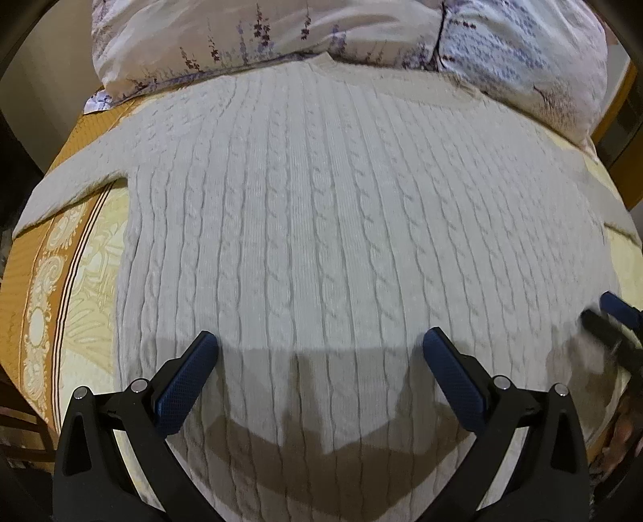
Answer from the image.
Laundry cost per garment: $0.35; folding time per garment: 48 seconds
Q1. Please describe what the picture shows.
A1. A light-coloured cable-knit sweater lies spread out on a yellow and gold patterned cover, with floral pillows behind it and black gripper jaws in the foreground.

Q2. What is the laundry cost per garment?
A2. $0.35

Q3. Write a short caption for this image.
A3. Cable-knit sweater laid out before robot grippers

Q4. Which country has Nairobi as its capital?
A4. Nairobi is the capital of Kenya.

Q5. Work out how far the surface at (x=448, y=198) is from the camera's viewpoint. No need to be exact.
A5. approx. 6 inches

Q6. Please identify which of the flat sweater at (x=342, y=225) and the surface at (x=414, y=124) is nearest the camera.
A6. the flat sweater at (x=342, y=225)

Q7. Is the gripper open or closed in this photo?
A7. The grippers in view are open.

